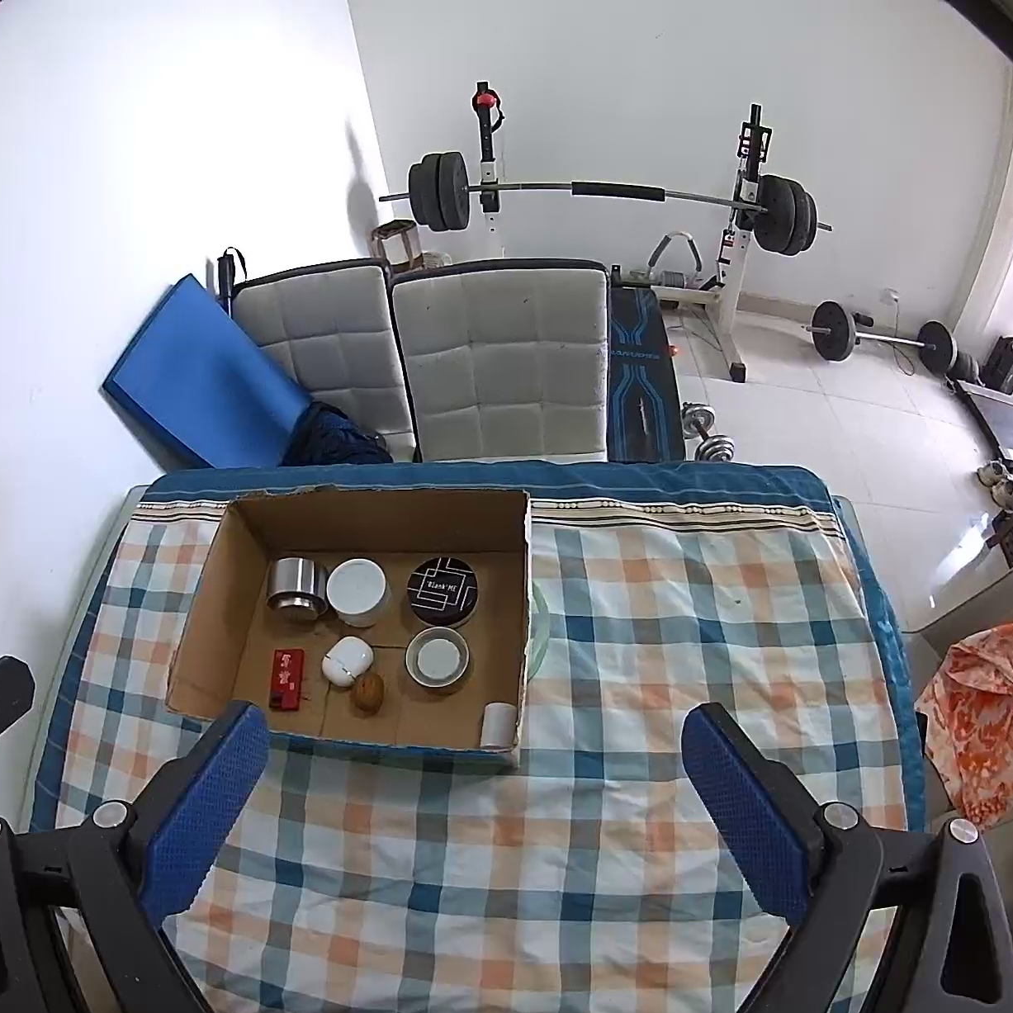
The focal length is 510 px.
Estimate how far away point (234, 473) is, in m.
0.71
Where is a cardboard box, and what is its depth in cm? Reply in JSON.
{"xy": [396, 527], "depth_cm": 55.4}
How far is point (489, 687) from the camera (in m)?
0.50
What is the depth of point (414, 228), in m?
1.70
